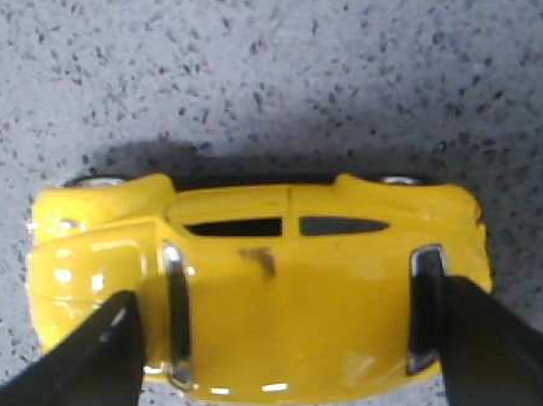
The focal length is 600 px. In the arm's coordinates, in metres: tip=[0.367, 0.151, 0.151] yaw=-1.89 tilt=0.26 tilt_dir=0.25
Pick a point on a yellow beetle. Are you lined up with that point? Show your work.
Yellow beetle: pixel (273, 288)
Spot straight below the gripper: (301, 330)
Offset right in the picture ≈ -0.005 m
Offset up in the picture ≈ 0.008 m
Picture right, in the arm's axes = (cos(yaw), sin(yaw)) = (cos(-1.89), sin(-1.89)) = (-0.314, -0.949)
Picture up, in the arm's axes = (-sin(yaw), cos(yaw)) = (0.949, -0.314)
Move = offset right * picture right + offset up * picture up = -0.005 * (-0.314, -0.949) + 0.008 * (0.949, -0.314) = (0.009, 0.002) m
Target = tip + move = (0.367, 0.151) + (0.009, 0.002) = (0.376, 0.153) m
Distance to move = sqrt(0.009^2 + 0.002^2) = 0.009 m
Lined up (within 0.02 m)? 0.009 < 0.02, so yes
